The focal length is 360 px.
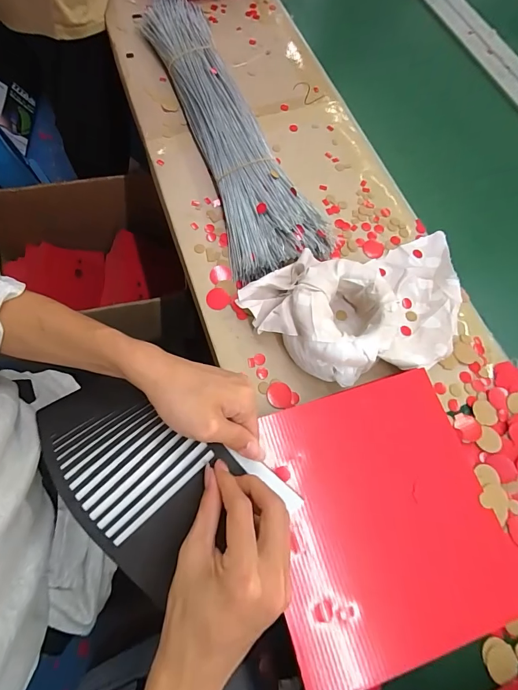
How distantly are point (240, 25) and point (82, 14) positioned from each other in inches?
10.97

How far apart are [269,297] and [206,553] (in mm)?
265

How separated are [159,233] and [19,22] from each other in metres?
0.496

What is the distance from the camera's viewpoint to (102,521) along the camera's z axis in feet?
1.017

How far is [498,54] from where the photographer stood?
0.650 meters

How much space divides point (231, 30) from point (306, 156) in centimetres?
31.4

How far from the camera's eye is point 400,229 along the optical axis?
50.6cm

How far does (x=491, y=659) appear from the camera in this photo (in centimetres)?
40.3

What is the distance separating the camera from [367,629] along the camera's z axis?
1.175ft

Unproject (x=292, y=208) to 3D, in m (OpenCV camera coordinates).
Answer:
(0.040, -0.177, 0.434)

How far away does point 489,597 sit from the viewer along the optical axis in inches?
14.82

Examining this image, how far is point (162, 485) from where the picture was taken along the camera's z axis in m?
0.317

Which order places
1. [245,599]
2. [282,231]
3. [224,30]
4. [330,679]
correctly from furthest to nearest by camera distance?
1. [224,30]
2. [282,231]
3. [330,679]
4. [245,599]

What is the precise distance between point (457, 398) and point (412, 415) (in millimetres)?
90

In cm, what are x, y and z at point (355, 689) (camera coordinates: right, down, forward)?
(7.2, 26.6, 34.5)

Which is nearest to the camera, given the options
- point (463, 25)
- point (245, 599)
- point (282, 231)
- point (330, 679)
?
point (245, 599)

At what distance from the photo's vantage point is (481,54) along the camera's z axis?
65.6cm

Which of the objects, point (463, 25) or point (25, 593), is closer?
point (25, 593)

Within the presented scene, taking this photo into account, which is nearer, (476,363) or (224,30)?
(476,363)

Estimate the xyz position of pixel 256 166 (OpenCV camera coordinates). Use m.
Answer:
(-0.005, -0.242, 0.444)

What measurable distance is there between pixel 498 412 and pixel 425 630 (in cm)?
23.3

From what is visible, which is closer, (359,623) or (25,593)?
(25,593)

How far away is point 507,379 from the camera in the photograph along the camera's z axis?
1.541ft
